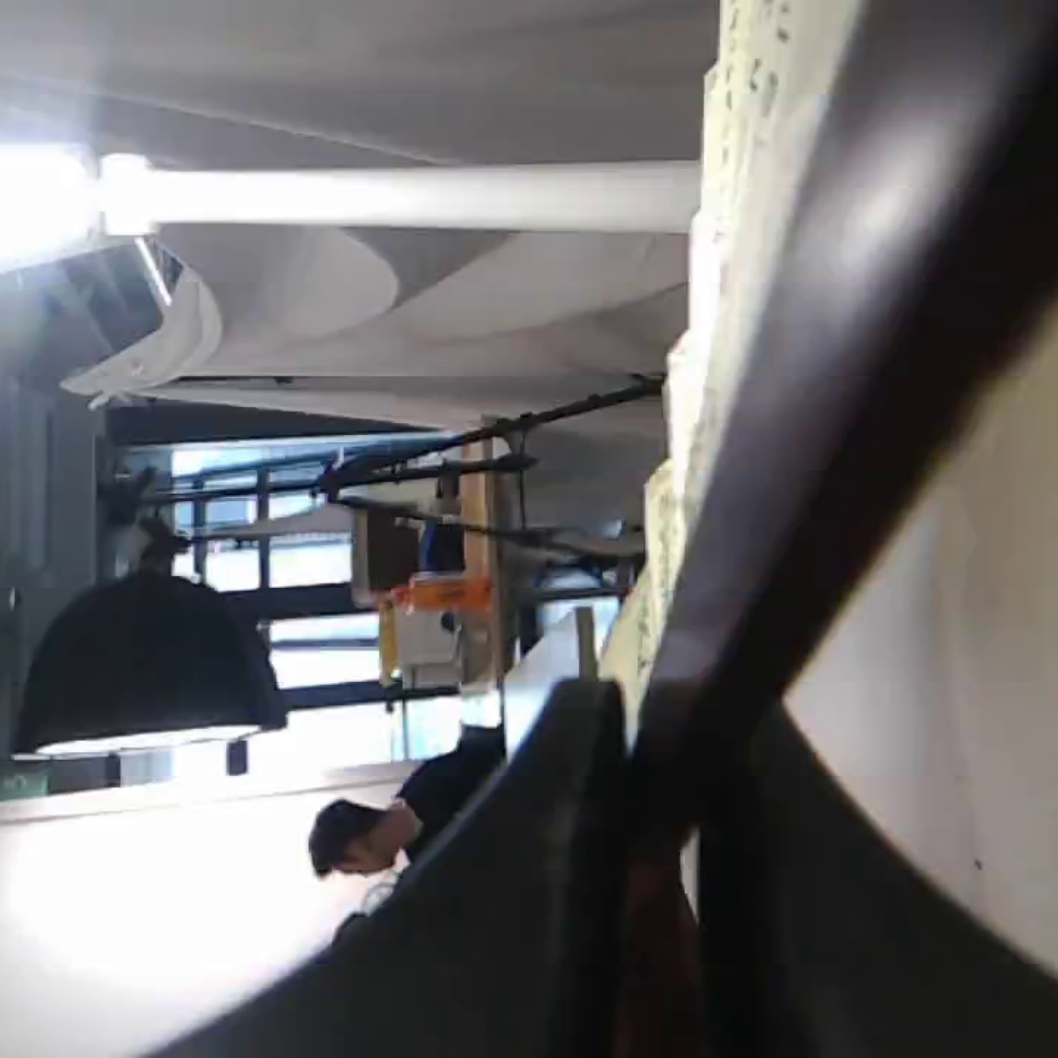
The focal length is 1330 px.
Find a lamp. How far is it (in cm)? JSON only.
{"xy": [150, 666], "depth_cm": 367.2}
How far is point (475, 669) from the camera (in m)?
3.350
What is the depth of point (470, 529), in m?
3.152
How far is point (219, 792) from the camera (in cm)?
406.8
